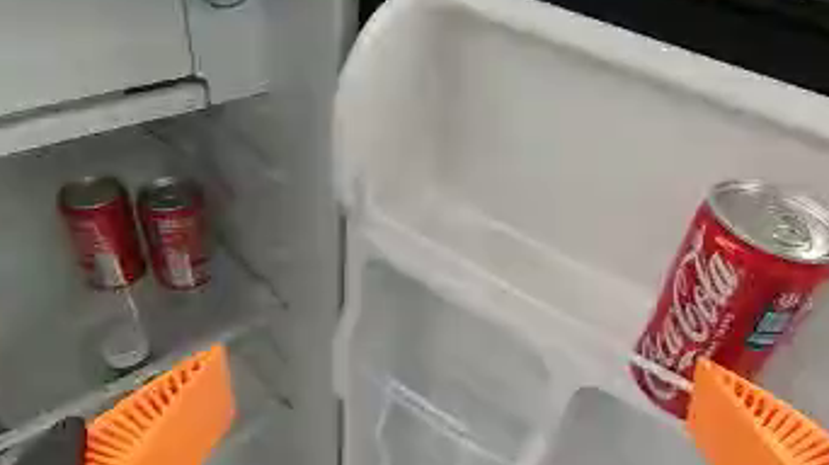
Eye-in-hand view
The maximum extent of the red can at (95, 204) is roughly 111 millimetres.
The z-distance from the camera to the red can at (95, 204) is 521 millimetres.
